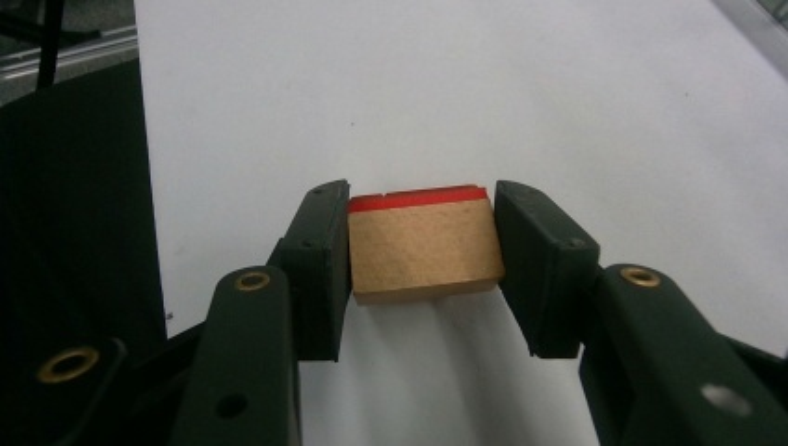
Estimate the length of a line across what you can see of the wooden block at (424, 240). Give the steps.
True size ≈ 2.6 cm
Opposite edges: (419, 192), (430, 297)
Size in pixels = √((430 − 419)² + (297 − 192)²) = 106 px
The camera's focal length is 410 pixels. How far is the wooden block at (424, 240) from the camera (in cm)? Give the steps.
Distance = focal length × true size ÷ size in pixels = 410 × 2.6 ÷ 106 = 10.1 cm
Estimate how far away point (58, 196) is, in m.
0.23
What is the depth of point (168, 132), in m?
0.14
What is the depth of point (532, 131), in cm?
13.4
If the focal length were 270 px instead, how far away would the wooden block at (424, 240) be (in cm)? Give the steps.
Distance = focal length × true size ÷ size in pixels = 270 × 2.6 ÷ 106 = 6.6 cm
